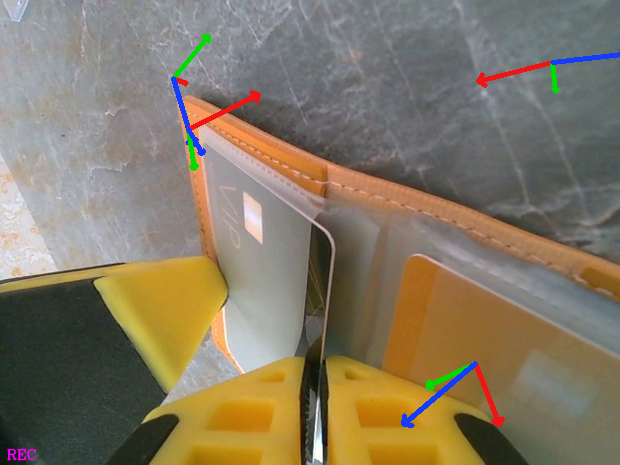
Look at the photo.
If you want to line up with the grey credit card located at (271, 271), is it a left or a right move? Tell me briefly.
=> Looks like left.
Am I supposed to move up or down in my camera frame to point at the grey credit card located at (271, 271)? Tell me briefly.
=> Up, as the camera sees it.
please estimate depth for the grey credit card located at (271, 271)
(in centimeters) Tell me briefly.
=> About 10.0 centimeters.
